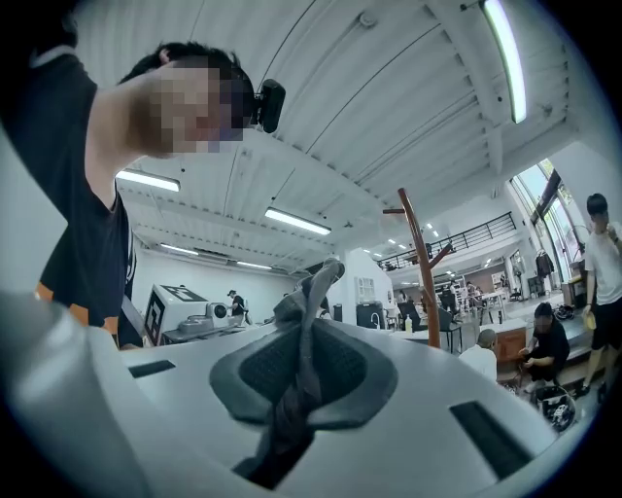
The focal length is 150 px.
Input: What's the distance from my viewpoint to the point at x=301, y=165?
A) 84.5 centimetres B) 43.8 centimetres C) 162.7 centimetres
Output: C)
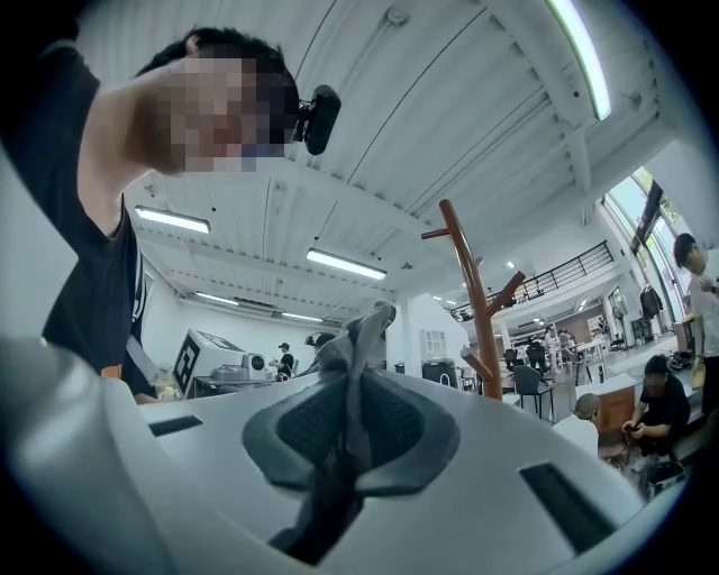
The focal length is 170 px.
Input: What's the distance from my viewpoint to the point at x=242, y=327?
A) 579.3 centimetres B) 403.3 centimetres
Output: B)
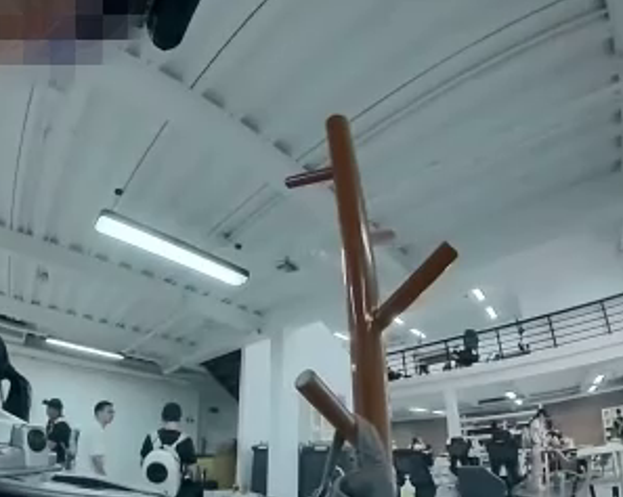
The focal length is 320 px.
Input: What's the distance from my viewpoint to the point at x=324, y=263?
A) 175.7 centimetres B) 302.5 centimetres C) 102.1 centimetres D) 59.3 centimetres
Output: B)
